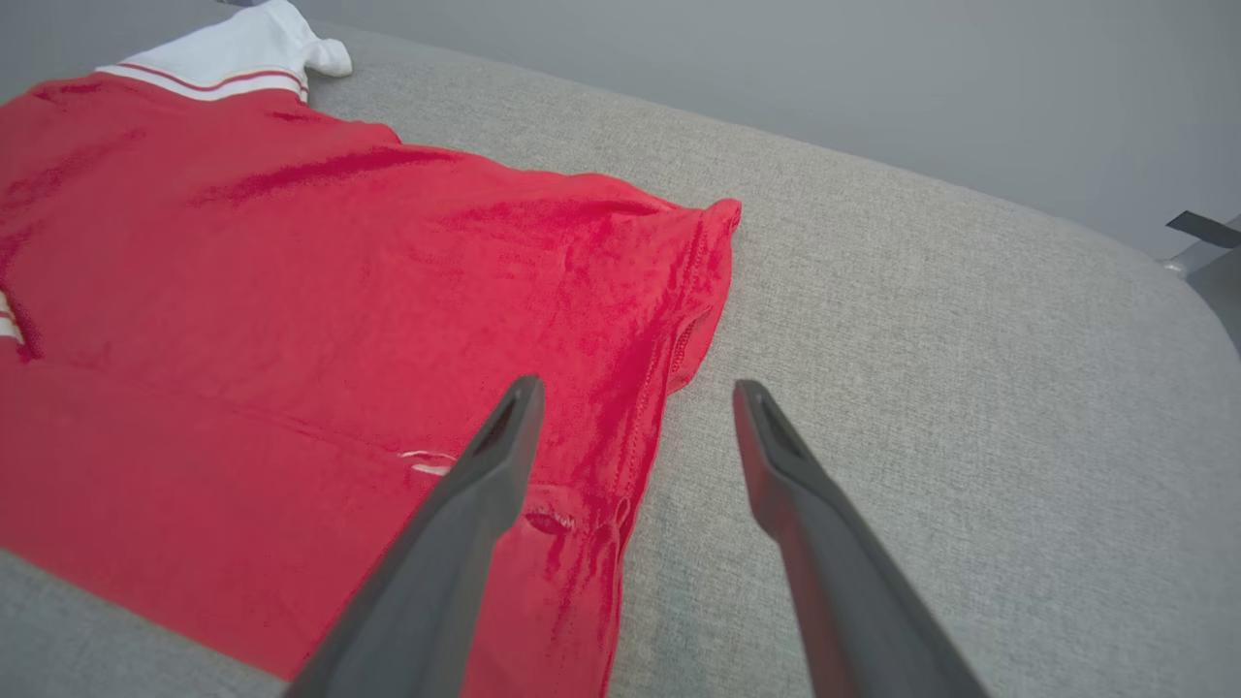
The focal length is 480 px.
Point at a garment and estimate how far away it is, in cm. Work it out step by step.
Location: (290, 290)
Endpoints: (225, 654), (386, 126)
Size in pixels = √((386 − 225)² + (654 − 126)²) = 552 px
Actual size ≈ 24.7 cm
Distance from the camera = focal length × actual size ÷ size in pixels = 480 × 24.7 ÷ 552 = 21.5 cm
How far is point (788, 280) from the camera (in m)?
0.240
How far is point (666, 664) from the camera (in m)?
0.162
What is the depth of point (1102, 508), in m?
0.197
